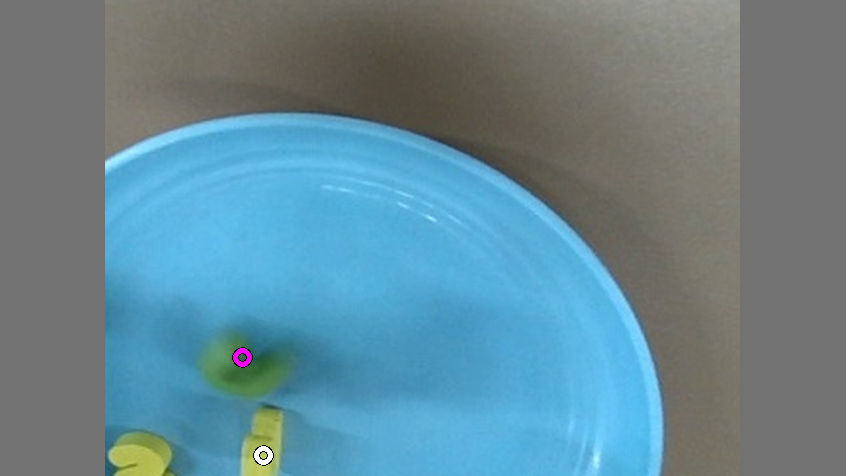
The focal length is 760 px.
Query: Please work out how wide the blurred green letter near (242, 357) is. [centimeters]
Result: 1.7 cm
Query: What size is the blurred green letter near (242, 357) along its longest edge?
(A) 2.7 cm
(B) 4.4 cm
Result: (A) 2.7 cm
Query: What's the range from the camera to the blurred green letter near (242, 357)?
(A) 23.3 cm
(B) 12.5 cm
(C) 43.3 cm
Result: (A) 23.3 cm
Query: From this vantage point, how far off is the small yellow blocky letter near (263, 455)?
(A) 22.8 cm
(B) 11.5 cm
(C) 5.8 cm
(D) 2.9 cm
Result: (A) 22.8 cm
